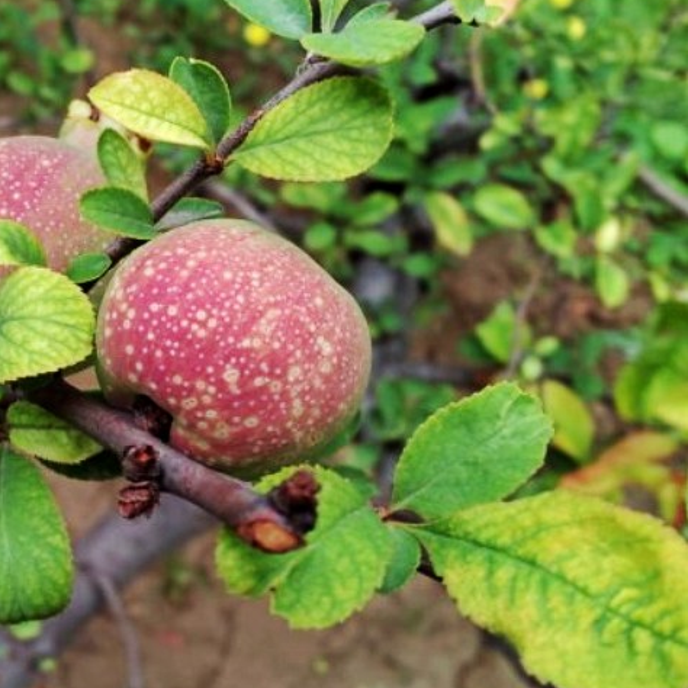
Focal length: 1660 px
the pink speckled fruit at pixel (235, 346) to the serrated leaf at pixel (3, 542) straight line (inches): 2.3
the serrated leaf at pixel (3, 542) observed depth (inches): 12.1
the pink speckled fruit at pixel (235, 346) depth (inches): 11.5
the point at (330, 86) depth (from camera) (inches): 11.6
